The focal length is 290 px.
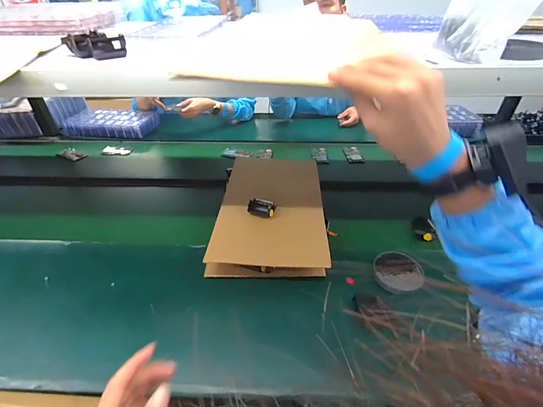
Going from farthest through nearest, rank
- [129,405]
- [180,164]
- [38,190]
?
[180,164], [38,190], [129,405]

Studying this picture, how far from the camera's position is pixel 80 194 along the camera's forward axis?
1.051 meters

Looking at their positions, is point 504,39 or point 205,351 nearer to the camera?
point 504,39

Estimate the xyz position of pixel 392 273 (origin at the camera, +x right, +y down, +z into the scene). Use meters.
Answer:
(0.288, 0.167, 0.694)

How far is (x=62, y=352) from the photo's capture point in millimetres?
601

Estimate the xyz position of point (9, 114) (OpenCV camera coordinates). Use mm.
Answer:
(-1075, -367, 1194)

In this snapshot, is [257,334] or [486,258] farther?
[257,334]

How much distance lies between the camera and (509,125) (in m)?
1.260

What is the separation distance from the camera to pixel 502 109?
1.174 m

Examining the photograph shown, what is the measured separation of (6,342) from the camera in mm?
611

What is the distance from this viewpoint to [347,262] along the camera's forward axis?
732mm

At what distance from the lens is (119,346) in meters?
0.617

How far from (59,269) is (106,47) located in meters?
0.547

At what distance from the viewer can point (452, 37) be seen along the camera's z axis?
543 mm

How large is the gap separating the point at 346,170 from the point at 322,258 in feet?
1.687

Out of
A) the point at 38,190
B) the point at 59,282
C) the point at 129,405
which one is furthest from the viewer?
the point at 38,190

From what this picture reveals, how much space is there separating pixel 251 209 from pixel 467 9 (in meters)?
0.623

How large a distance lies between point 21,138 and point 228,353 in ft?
4.347

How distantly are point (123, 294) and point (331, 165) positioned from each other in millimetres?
856

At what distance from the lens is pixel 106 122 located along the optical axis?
1333mm

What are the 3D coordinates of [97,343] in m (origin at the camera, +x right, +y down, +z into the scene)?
(-0.371, 0.298, 0.618)

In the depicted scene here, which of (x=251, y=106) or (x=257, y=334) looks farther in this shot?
(x=251, y=106)

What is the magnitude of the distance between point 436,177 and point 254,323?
1.675 ft
